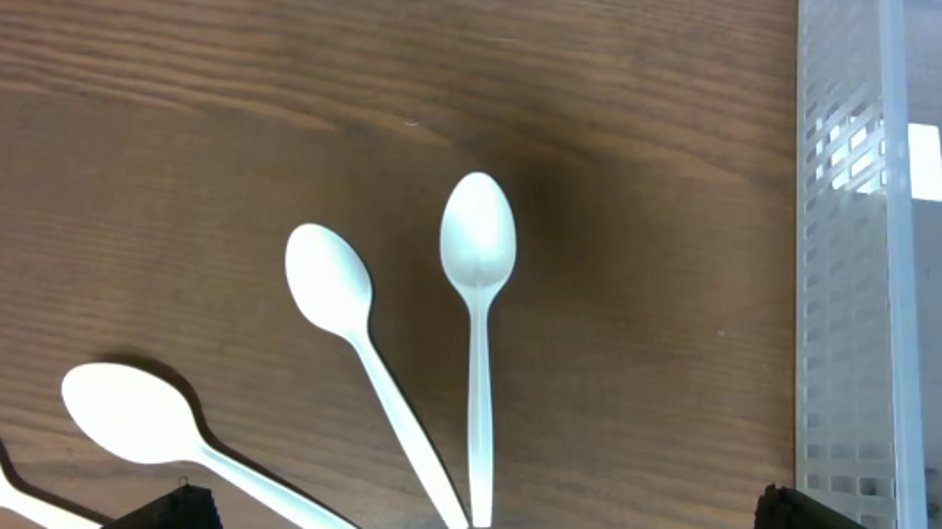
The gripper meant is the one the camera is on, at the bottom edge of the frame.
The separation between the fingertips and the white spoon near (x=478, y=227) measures 20.5 cm.
